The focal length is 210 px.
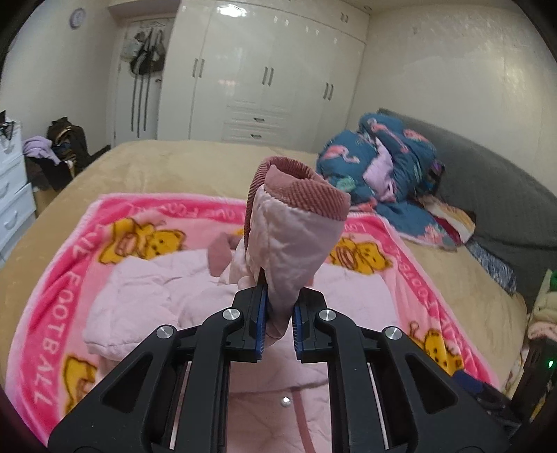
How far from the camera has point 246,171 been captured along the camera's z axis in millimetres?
1050

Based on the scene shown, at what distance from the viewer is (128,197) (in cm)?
57.6

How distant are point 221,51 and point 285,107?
1.040 metres

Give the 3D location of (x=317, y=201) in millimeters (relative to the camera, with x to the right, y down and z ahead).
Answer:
(15, -8, 83)

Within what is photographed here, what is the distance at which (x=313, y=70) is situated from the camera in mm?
2127

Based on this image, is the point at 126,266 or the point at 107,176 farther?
the point at 107,176

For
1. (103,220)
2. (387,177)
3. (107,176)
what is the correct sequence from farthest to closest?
(387,177) → (107,176) → (103,220)

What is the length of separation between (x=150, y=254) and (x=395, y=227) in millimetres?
873

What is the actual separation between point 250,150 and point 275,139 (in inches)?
49.00

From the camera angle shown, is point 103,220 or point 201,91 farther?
point 201,91

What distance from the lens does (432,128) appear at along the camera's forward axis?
4.315ft

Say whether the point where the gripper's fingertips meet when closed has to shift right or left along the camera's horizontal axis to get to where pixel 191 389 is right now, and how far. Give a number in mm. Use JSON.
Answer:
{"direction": "left", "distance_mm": 22}

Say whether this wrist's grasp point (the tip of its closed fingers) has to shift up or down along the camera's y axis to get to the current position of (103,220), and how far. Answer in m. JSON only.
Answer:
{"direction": "up", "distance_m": 0.039}

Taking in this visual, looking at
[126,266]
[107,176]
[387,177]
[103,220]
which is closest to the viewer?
[126,266]

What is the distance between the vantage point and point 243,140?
2.435 m

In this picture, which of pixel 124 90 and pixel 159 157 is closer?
pixel 159 157

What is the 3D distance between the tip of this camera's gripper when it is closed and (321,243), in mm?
54

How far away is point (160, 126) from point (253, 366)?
2.549m

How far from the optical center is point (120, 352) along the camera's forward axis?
7.93 inches

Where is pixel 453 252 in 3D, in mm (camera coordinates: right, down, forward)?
(836, 148, 765)

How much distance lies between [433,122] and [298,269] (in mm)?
2072

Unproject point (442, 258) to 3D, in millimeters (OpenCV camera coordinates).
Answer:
(694, 153, 705)

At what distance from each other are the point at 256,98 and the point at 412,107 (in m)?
1.700

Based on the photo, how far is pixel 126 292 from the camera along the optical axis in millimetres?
294

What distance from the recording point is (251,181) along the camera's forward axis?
3.133 ft

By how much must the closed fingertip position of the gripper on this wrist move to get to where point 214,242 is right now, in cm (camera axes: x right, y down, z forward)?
(-14.0, 1.0, 32.4)

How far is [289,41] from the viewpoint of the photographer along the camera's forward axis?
183.8 centimetres
